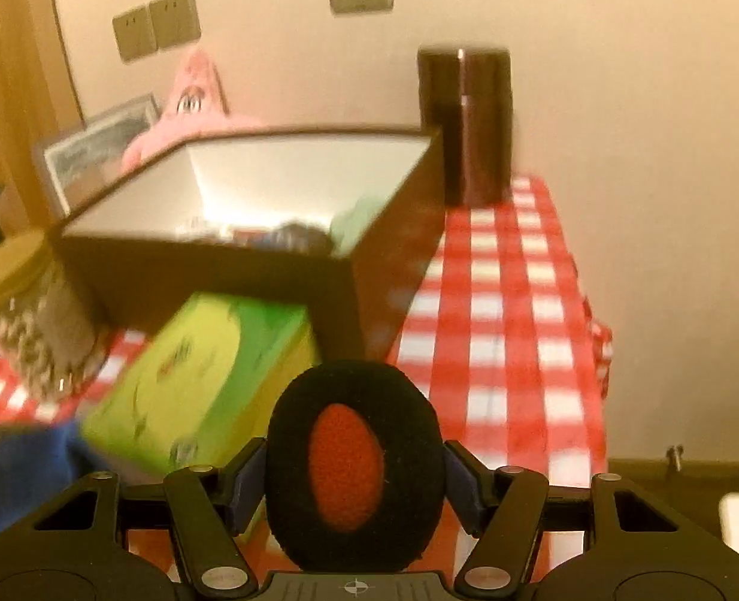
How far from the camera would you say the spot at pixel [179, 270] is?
12.1 in

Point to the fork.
I can't answer that: there isn't a fork in the photo.

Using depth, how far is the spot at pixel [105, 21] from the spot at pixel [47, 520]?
33.0 in

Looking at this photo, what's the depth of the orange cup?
This image doesn't seem to have an orange cup in it.

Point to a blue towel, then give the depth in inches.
[15, 472], 9.5 in

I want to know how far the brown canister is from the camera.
18.6 in

